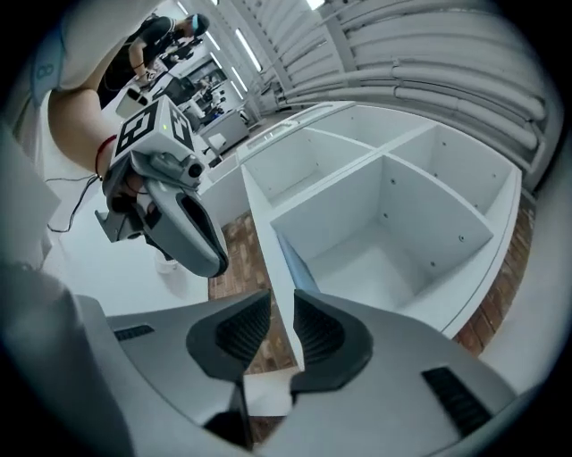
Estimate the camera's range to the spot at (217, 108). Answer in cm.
About 262.0 cm
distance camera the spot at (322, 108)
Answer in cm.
About 63.1 cm
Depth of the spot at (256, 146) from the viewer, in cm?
About 54.7 cm
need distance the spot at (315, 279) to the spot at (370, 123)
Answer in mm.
About 731 mm
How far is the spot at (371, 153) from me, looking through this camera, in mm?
About 254 mm
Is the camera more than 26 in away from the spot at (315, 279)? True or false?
False
